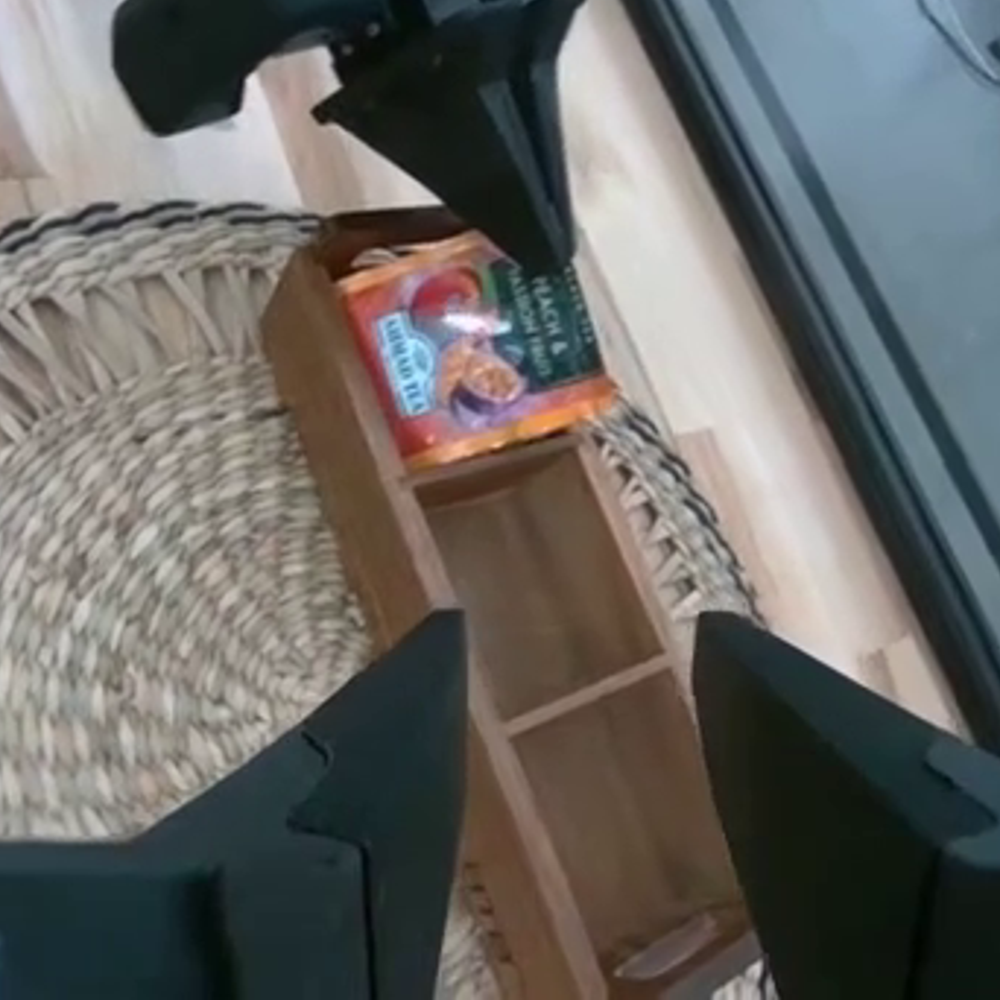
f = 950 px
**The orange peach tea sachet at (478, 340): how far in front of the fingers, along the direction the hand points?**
~20.6 cm.

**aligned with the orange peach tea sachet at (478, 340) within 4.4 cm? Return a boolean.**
True

